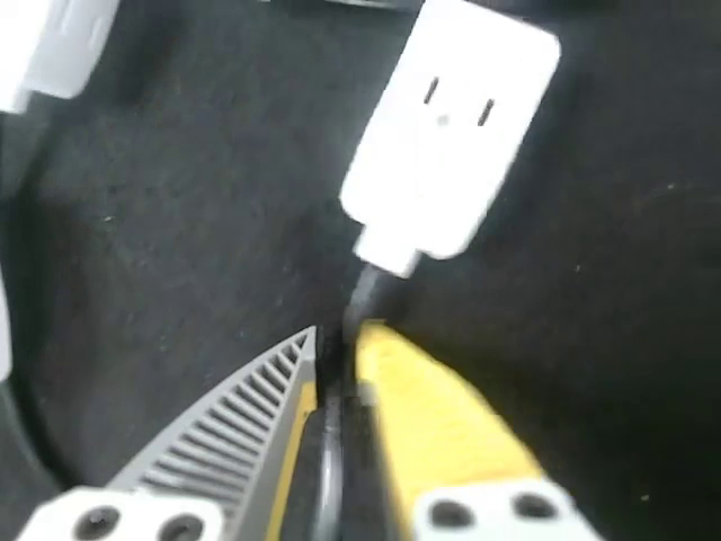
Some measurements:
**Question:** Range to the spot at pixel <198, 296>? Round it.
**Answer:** ~13 centimeters

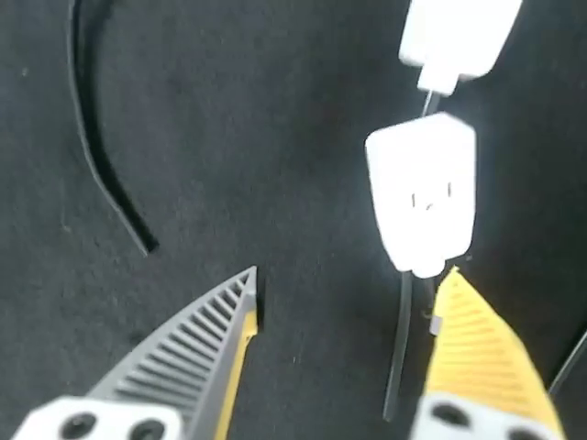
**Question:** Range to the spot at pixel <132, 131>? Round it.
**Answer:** ~16 centimeters

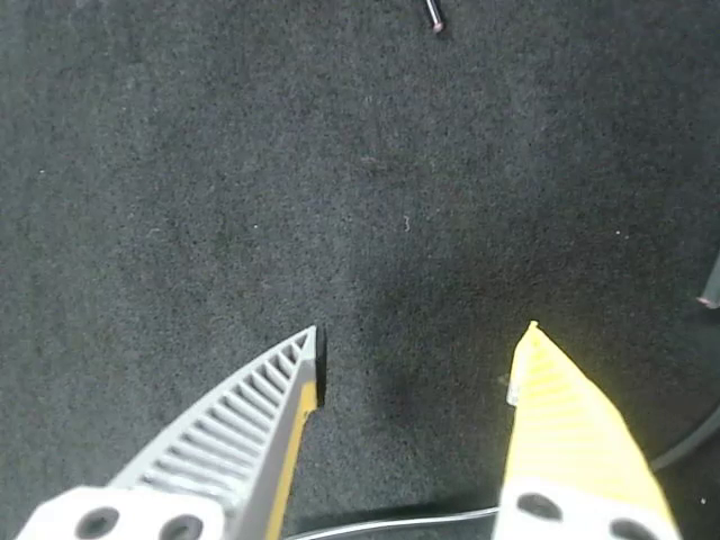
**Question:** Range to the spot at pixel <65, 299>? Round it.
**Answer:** ~17 centimeters

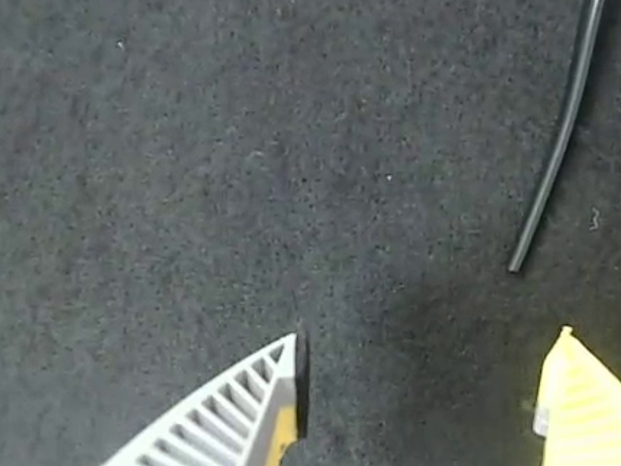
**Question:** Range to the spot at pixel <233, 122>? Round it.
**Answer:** ~16 centimeters

